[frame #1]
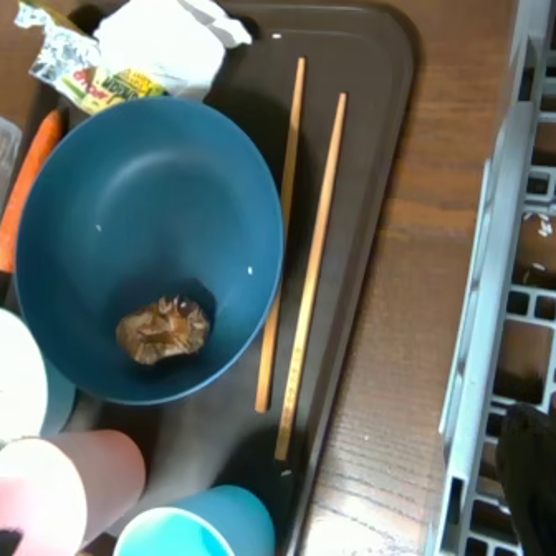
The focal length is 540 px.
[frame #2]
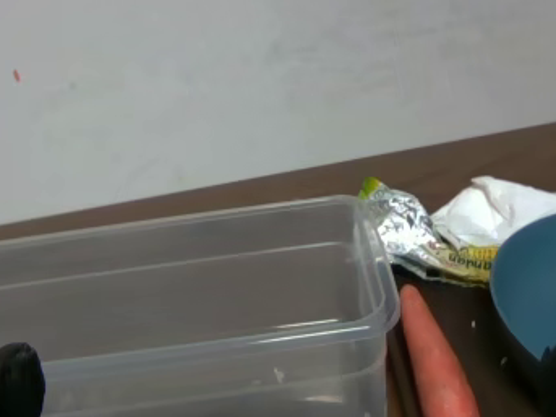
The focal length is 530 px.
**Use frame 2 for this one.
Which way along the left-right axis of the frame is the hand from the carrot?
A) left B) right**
A

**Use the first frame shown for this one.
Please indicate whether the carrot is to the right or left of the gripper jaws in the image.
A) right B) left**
B

